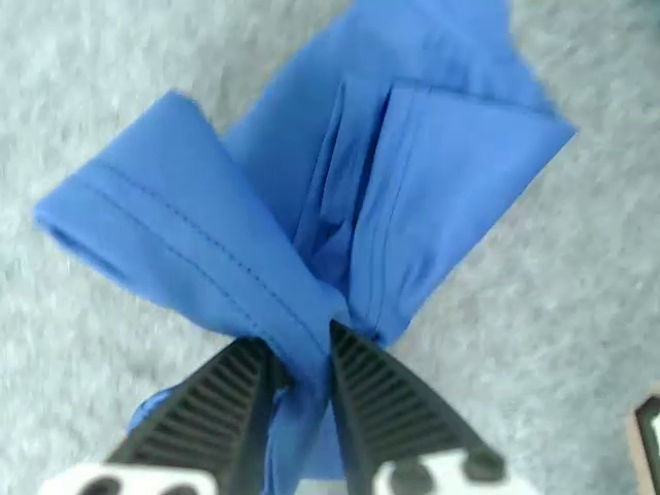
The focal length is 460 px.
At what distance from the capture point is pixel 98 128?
9.67 inches

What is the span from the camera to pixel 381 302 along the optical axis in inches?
8.54

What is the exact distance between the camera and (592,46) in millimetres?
230

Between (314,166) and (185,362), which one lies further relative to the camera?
(185,362)

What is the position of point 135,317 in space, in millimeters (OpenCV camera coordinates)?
(-102, 37, 248)

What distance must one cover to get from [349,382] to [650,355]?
0.205 m

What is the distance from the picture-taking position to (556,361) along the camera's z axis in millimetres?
238

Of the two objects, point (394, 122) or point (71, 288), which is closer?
point (394, 122)

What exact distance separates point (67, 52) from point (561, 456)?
331 millimetres

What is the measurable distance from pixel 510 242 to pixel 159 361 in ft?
0.635

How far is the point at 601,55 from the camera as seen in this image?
23.0 cm

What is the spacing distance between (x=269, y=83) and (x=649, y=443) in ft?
0.872

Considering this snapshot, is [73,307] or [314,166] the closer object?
[314,166]

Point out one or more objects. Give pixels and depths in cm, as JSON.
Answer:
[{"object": "blue shirt", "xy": [310, 221], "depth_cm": 22.5}]

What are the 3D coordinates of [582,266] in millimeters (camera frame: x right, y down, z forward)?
(128, 9, 235)

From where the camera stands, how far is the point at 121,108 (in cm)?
24.5

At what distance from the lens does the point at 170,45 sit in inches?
9.51

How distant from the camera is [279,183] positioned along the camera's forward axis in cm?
22.4
